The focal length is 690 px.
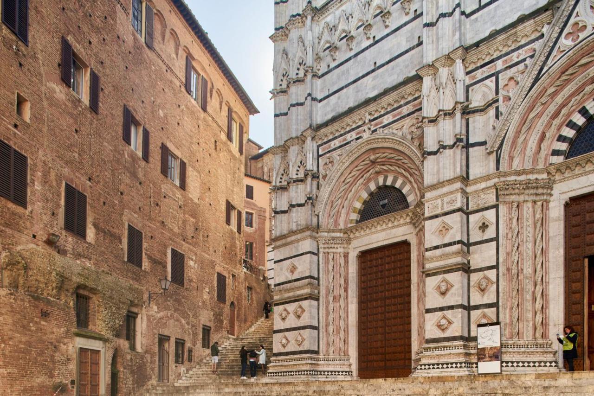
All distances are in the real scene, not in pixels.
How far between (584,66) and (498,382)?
22.8 ft

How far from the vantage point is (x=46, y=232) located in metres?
17.2

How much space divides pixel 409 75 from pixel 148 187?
10.1m

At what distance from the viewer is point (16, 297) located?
15.8 meters

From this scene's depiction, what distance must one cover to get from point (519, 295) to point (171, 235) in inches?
562

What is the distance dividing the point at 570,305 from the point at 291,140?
10.1 meters

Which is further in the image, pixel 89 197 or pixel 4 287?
pixel 89 197

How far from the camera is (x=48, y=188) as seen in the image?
17.5 meters

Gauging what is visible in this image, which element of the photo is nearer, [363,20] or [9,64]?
[9,64]

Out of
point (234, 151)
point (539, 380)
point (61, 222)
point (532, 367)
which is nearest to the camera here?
point (539, 380)

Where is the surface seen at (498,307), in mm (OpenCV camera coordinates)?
(4367, 2382, 15031)

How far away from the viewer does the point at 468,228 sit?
1606 cm

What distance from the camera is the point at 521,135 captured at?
50.9 ft

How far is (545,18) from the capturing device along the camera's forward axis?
15.5m

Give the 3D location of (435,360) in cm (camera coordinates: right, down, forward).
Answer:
(312, 369, 1567)

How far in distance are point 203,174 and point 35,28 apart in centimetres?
1282

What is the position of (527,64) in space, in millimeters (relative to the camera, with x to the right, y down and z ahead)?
(5217, -3031, 15680)

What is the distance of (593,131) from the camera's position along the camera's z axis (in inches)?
577

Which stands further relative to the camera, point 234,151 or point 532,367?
point 234,151

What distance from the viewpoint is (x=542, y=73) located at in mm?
15227

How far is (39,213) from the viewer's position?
55.6 ft

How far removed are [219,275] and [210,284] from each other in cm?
126

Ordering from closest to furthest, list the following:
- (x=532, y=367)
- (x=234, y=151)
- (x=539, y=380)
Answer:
1. (x=539, y=380)
2. (x=532, y=367)
3. (x=234, y=151)
